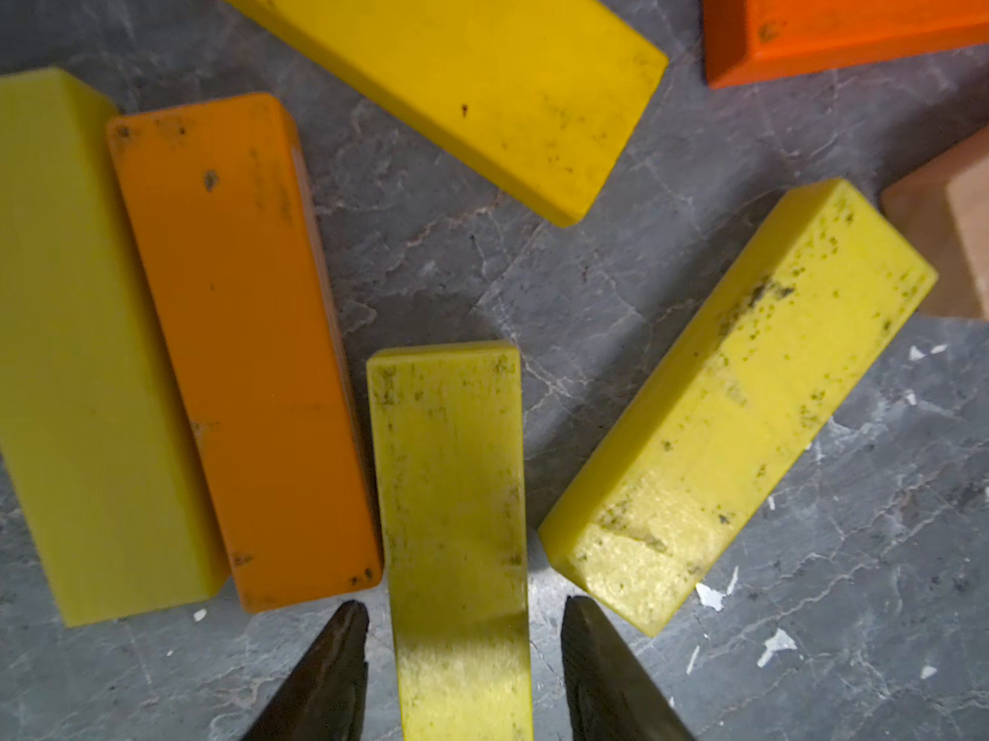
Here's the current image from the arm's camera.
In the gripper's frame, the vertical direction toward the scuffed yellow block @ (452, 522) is up.
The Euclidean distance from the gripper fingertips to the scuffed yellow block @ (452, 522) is 24 mm.
